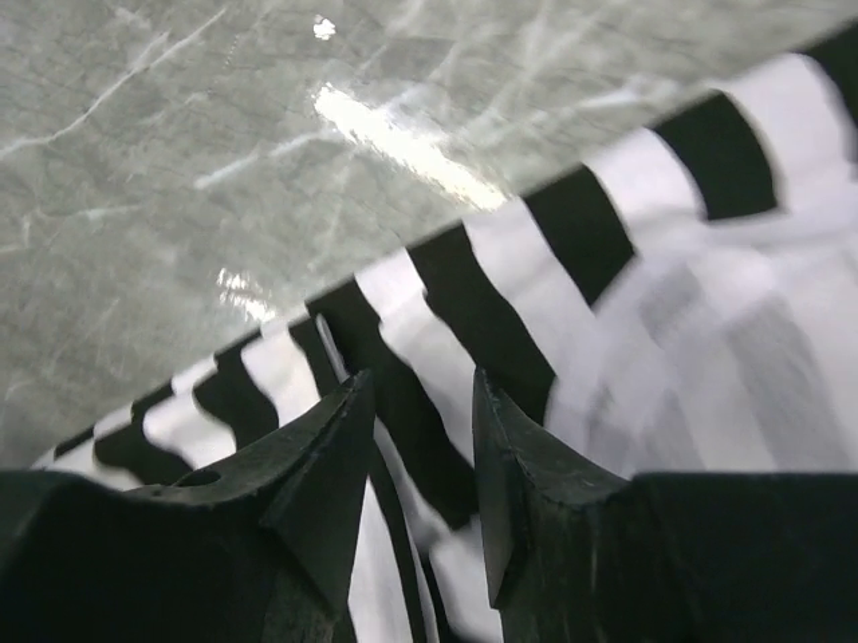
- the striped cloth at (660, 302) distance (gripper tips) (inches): 2.9
